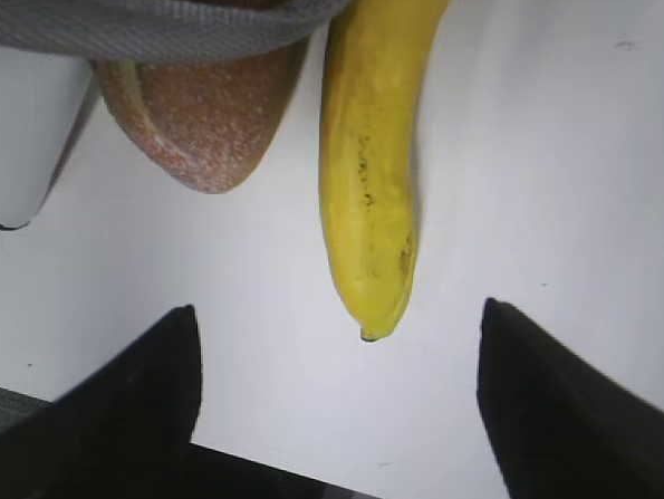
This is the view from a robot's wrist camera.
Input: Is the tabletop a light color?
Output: Yes, the surface is whitish.
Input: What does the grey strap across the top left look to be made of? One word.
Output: Fabric
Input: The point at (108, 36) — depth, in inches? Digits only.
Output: 5.0
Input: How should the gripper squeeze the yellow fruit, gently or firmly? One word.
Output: Gently
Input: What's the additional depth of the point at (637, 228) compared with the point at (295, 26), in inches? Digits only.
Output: 3.1
